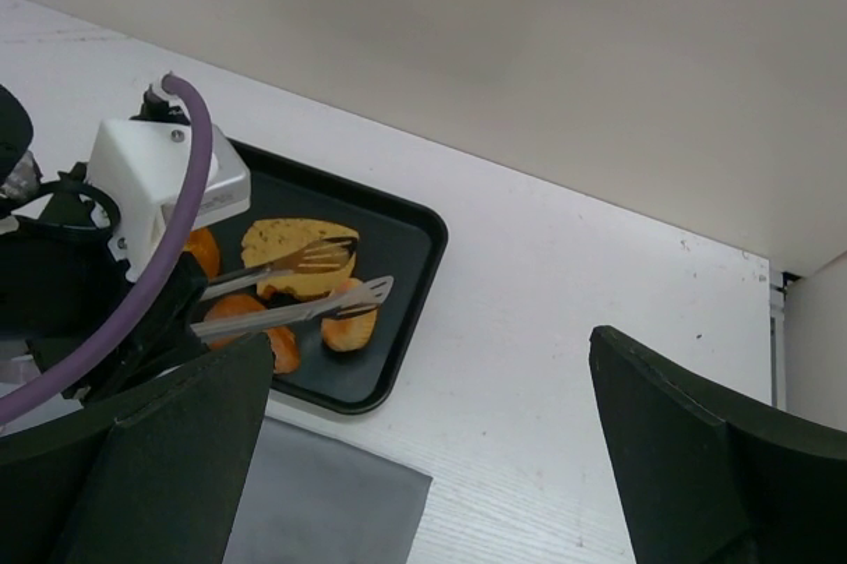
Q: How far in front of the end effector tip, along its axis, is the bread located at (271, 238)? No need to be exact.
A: Estimated 12in.
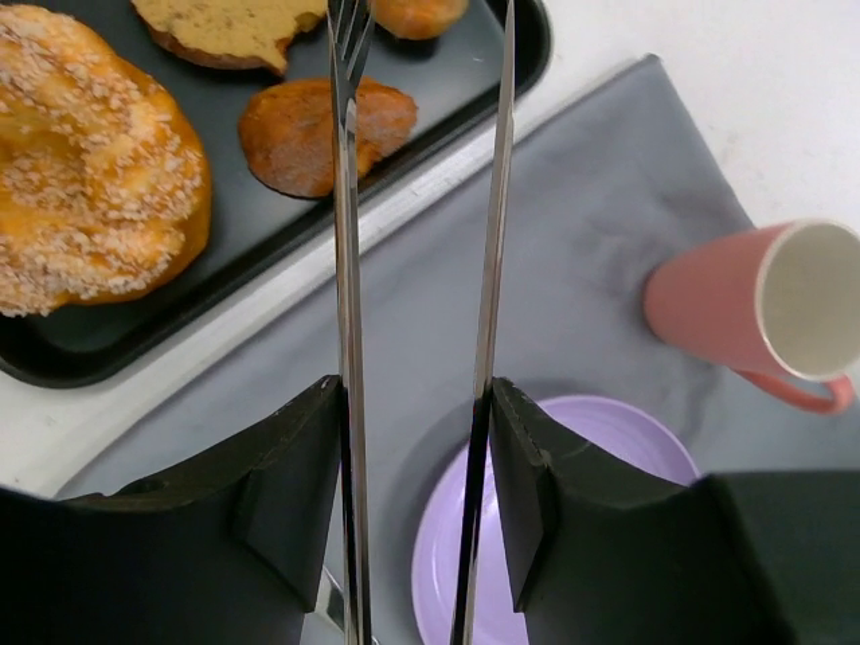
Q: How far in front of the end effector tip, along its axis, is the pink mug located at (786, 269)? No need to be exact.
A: Estimated 5in.
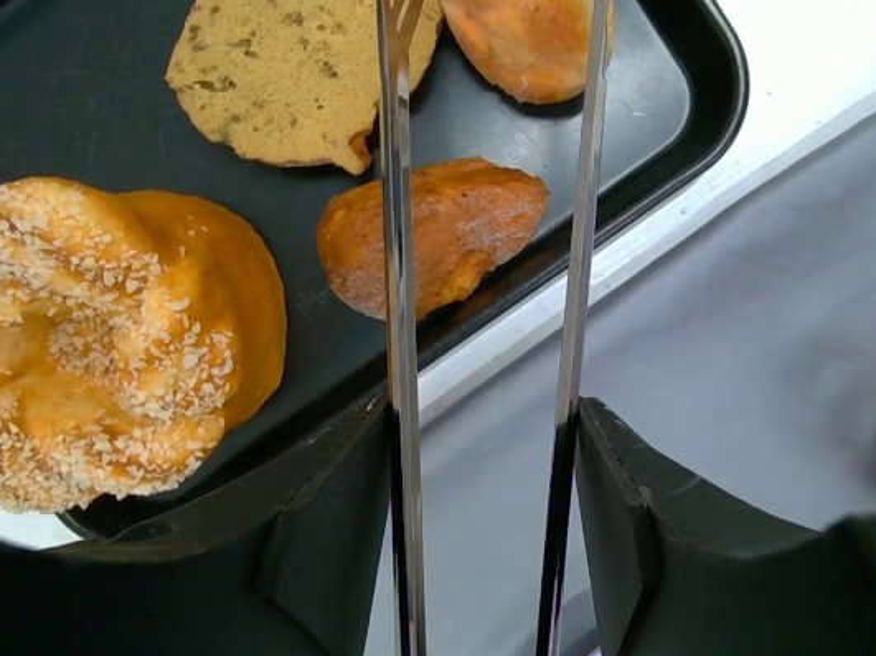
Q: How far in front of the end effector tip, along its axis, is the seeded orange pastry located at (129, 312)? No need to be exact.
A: Estimated 2in.
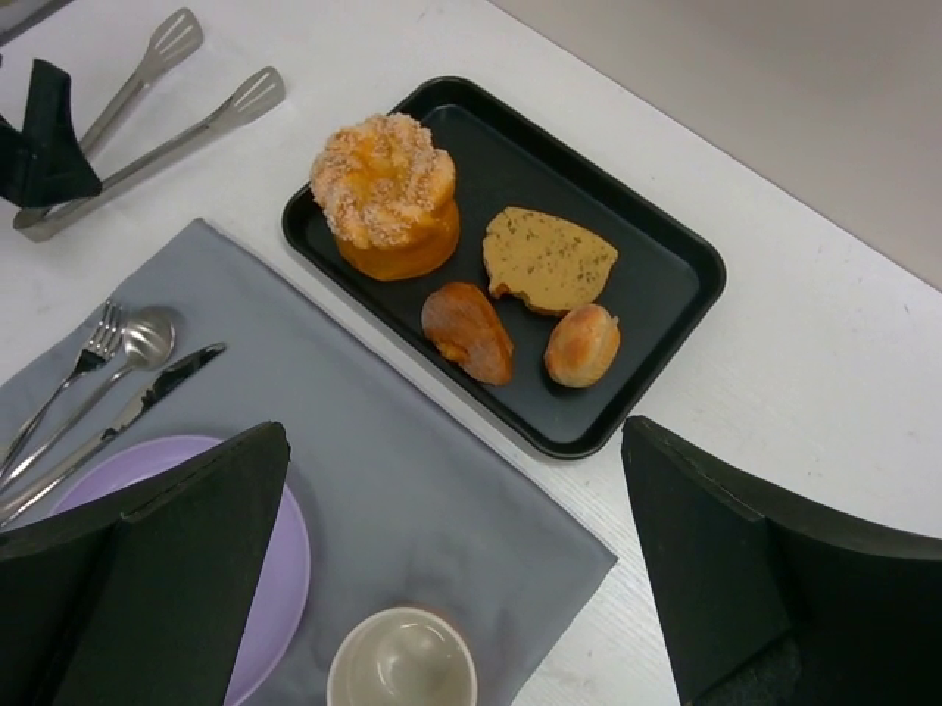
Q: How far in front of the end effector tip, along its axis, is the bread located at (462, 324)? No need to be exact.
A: Estimated 10in.
